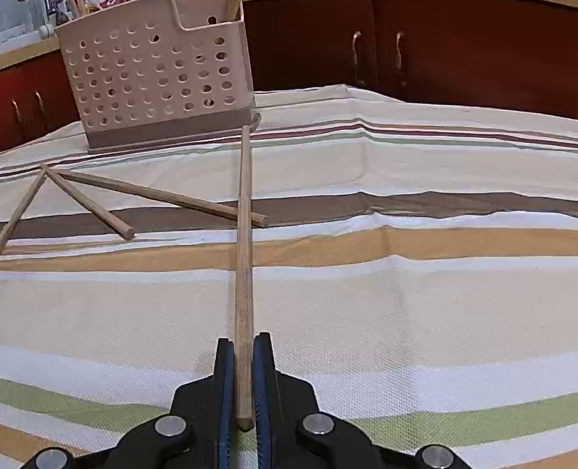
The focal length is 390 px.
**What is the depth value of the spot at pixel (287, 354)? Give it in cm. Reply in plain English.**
The camera is separated from the spot at pixel (287, 354) by 13.0 centimetres.

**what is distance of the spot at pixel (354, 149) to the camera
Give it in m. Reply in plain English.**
Looking through the camera, the spot at pixel (354, 149) is about 0.280 metres away.

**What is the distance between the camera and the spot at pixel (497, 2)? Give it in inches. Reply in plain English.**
Relative to the camera, the spot at pixel (497, 2) sits at a depth of 18.1 inches.

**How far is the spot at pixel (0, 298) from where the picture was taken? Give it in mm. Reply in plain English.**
The spot at pixel (0, 298) sits 167 millimetres from the camera.

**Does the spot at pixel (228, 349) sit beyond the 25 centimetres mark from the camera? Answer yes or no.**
no

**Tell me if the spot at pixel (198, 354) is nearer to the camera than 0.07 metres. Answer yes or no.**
no

